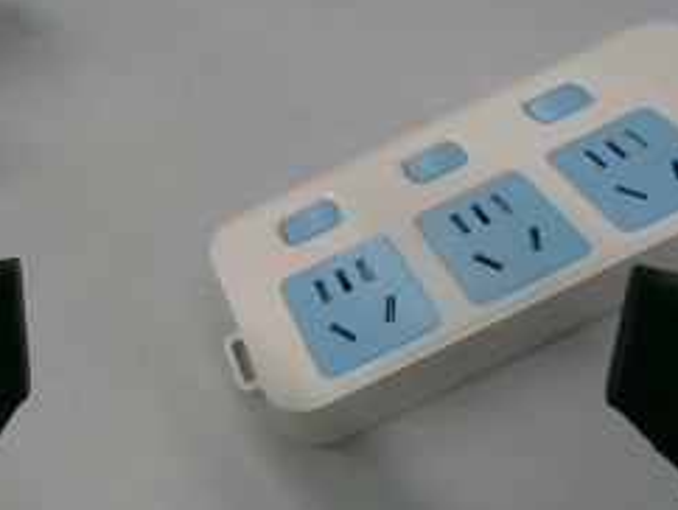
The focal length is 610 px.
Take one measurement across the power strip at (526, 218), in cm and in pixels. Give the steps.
Actual size ≈ 7.4 cm
Edges: (471, 104), (577, 323)
Apparent size = sqrt((577 - 471)^2 + (323 - 104)^2) = 243 px
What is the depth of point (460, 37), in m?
0.256
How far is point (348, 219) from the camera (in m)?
0.181
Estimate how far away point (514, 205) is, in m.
0.166
